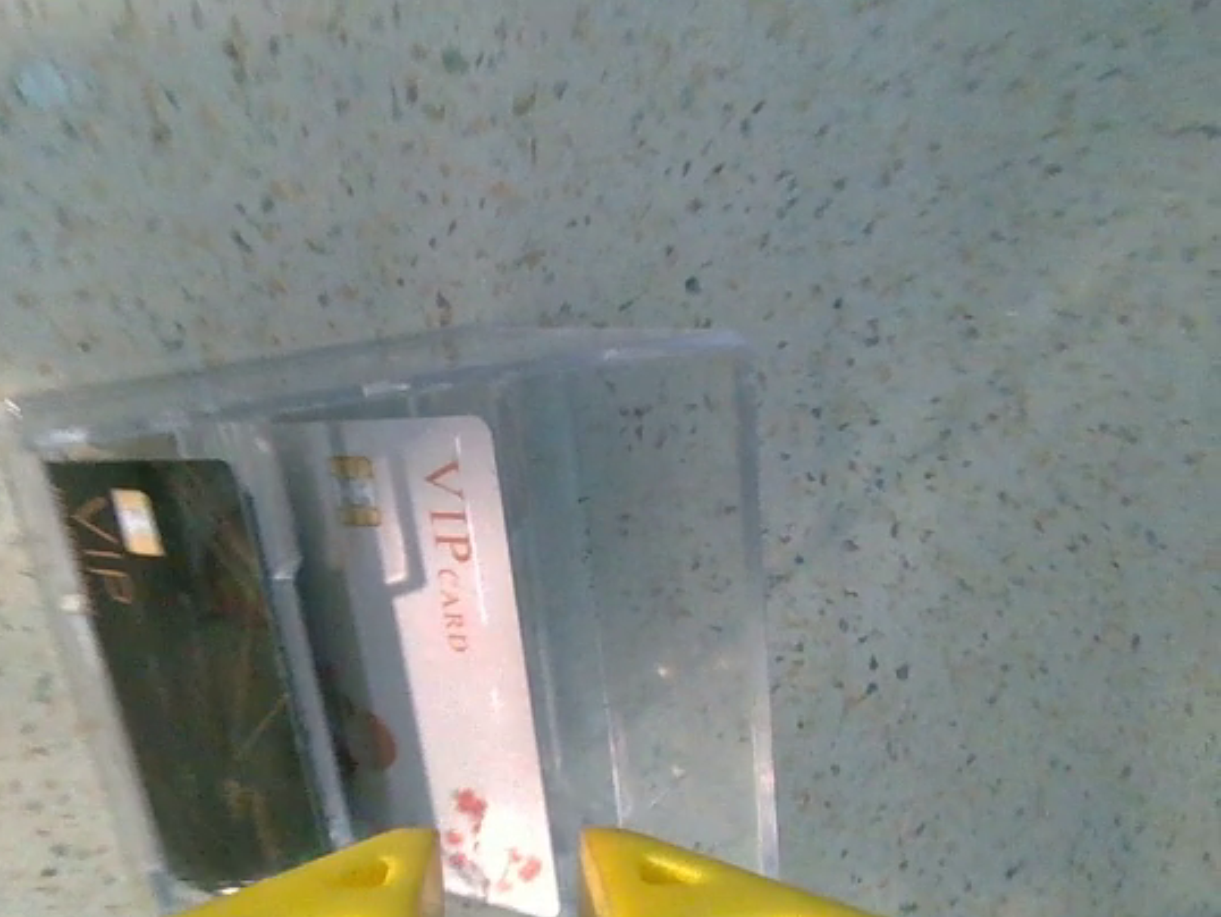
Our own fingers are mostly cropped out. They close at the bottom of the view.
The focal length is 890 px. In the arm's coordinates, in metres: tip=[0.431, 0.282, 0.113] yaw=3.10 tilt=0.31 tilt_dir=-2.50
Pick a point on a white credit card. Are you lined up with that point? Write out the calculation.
White credit card: at (430, 648)
Going straight down, the gripper lands at: (432, 679)
Error right in the picture ≈ 0.000 m
Error up in the picture ≈ 0.005 m
Picture right, in the arm's axes = (cos(yaw), sin(yaw)) = (cos(3.10), sin(3.10)) = (-0.999, 0.042)
Picture up, in the arm's axes = (-sin(yaw), cos(yaw)) = (-0.042, -0.999)
Move = error right × picture right + error up × picture up = 0.000 × (-0.999, 0.042) + 0.005 × (-0.042, -0.999) = (0.000, -0.005) m
Target = tip + move = (0.431, 0.282) + (0.000, -0.005) = (0.431, 0.277) m
Length of the move = √(0.000² + (-0.005)²) = 0.005 m
Lined up (within 0.02 m)? 0.005 < 0.02, so yes
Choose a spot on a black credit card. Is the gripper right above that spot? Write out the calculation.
Black credit card: at (189, 672)
Going straight down, the gripper lands at: (432, 679)
Error right in the picture ≈ -0.039 m
Error up in the picture ≈ -0.002 m
Picture right, in the arm's axes = (cos(yaw), sin(yaw)) = (cos(3.10), sin(3.10)) = (-0.999, 0.042)
Picture up, in the arm's axes = (-sin(yaw), cos(yaw)) = (-0.042, -0.999)
Move = error right × picture right + error up × picture up = -0.039 × (-0.999, 0.042) + (-0.002) × (-0.042, -0.999) = (0.039, 0.000) m
Target = tip + move = (0.431, 0.282) + (0.039, 0.000) = (0.470, 0.282) m
Length of the move = √(0.039² + 0.000²) = 0.039 m
Lined up (within 0.02 m)? 0.039 ≥ 0.02, so no
